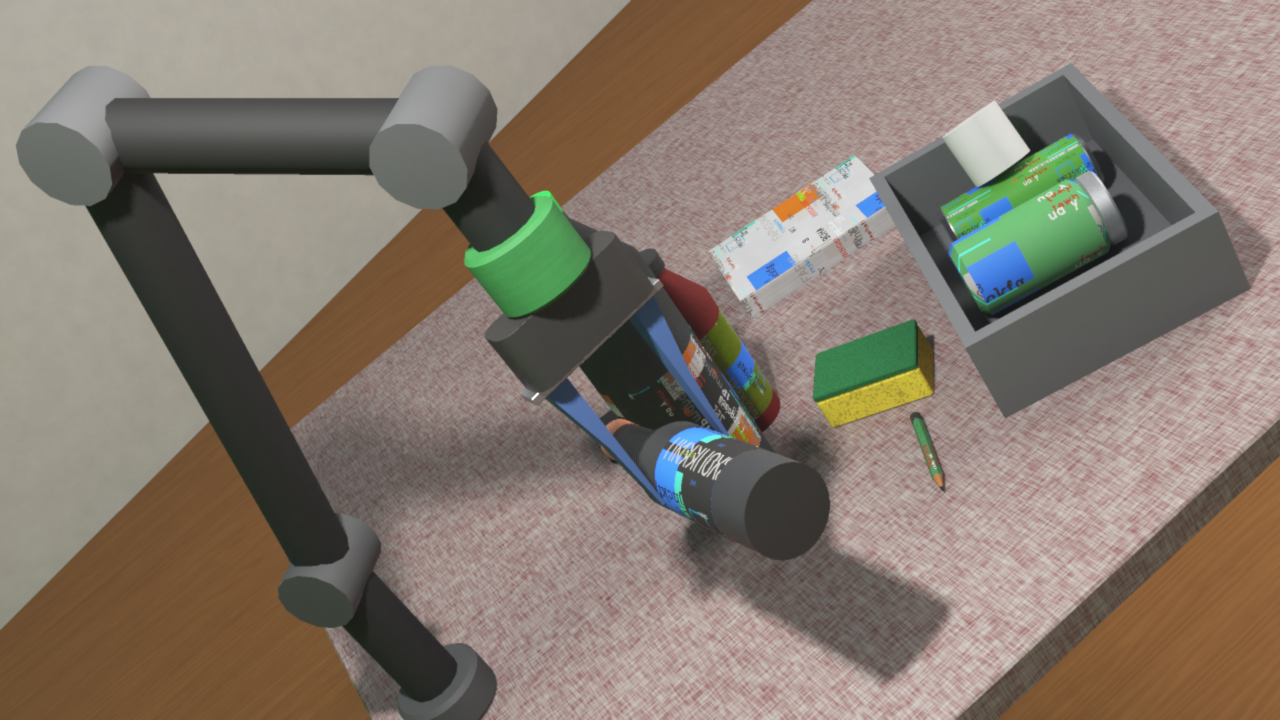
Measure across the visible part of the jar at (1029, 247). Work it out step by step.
True span ≈ 13.0 cm
Endpoints: (964, 283), (1113, 201)
Span in the image = √((1113 - 964)² + (283 - 201)²) = 170 px
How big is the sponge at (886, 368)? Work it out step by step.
True span ≈ 10.0 cm
Endpoints: (813, 393), (932, 353)
Span in the image = √((932 - 813)² + (393 - 353)²) = 126 px
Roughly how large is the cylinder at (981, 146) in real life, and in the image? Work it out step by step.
True span ≈ 5.2 cm
Endpoints: (960, 162), (1012, 125)
Span in the image = √((1012 - 960)² + (162 - 125)²) = 64 px
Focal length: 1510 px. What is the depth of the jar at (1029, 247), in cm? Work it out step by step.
Distance = focal length × true span / span in the image = 1510 × 13.0 / 170 = 115.5 cm
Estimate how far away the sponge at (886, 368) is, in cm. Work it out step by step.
Distance = focal length × true span / span in the image = 1510 × 10.0 / 126 = 119.8 cm
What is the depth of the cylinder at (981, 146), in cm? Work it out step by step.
Distance = focal length × true span / span in the image = 1510 × 5.2 / 64 = 122.7 cm
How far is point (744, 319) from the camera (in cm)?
144.5
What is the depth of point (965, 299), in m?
1.278
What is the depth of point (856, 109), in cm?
164.0
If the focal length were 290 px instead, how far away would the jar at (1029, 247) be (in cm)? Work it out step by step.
Distance = focal length × true span / span in the image = 290 × 13.0 / 170 = 22.2 cm
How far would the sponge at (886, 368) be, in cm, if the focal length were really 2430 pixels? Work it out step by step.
Distance = focal length × true span / span in the image = 2430 × 10.0 / 126 = 192.9 cm
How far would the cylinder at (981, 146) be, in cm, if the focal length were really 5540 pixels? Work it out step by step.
Distance = focal length × true span / span in the image = 5540 × 5.2 / 64 = 450.1 cm
